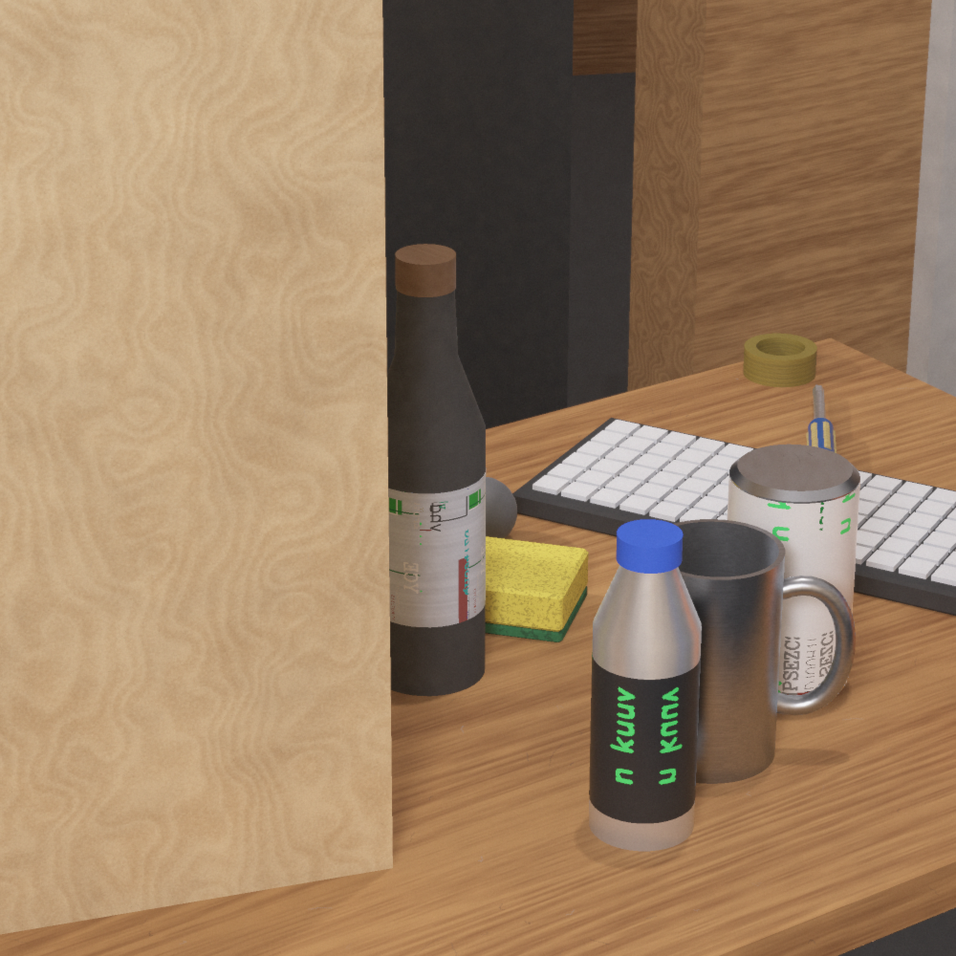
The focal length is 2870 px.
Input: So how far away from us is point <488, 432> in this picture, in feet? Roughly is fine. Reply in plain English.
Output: I'd say 6 ft.
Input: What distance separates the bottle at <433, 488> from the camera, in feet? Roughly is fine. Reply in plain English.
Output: Approximately 5 ft.
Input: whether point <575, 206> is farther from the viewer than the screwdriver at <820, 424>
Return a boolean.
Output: True
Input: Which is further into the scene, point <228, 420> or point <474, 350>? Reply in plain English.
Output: Probably point <474, 350>.
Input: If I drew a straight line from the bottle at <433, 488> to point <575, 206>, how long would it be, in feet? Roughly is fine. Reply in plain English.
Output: roughly 9 ft
